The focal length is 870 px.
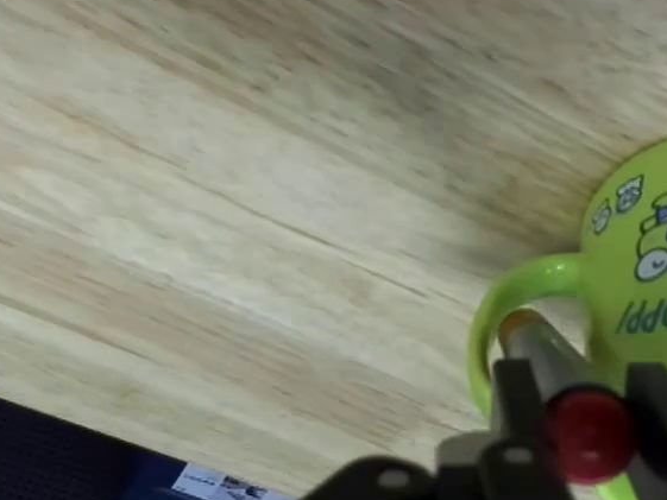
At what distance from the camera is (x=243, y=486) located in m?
0.894

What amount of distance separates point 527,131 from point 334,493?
0.184 metres

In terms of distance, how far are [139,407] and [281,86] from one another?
197mm

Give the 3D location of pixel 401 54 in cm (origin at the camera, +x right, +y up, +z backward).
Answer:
(2.1, 5.8, -26.3)

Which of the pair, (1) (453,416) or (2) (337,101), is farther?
(1) (453,416)

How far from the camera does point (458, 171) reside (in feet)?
0.947

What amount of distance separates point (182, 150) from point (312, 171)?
0.142ft

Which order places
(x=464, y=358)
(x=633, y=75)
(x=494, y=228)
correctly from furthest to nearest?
1. (x=464, y=358)
2. (x=494, y=228)
3. (x=633, y=75)

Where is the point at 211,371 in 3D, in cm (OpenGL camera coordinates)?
(-5.2, -5.3, -38.4)

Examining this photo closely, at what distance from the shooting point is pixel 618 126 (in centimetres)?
26.6

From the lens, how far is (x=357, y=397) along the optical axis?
382 millimetres

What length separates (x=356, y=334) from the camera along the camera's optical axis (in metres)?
0.353

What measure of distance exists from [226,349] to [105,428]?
96 mm

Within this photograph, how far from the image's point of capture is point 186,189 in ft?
1.027

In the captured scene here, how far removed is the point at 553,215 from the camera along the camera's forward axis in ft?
0.965

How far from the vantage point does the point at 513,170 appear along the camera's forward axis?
0.932 feet

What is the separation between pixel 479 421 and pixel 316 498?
0.918 feet

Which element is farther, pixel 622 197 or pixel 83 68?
pixel 83 68

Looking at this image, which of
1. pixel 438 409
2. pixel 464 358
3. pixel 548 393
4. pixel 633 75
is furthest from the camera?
pixel 438 409

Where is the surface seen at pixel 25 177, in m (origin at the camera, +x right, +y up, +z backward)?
(-0.106, 0.025, -0.322)

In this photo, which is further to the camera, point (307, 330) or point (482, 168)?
point (307, 330)

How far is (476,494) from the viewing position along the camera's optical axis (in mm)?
120

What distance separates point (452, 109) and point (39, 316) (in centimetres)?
20.1
